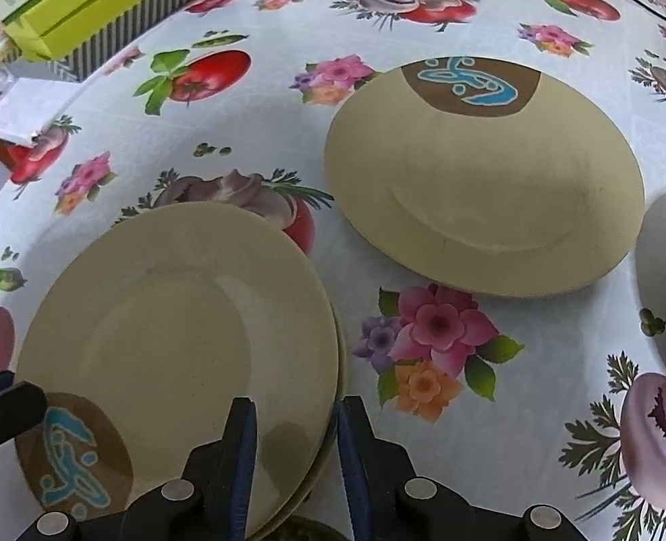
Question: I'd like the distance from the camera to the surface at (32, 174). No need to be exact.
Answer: The depth is 272 mm.

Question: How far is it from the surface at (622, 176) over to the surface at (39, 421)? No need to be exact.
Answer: About 273 mm.

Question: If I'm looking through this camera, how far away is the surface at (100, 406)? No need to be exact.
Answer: 145 mm from the camera.

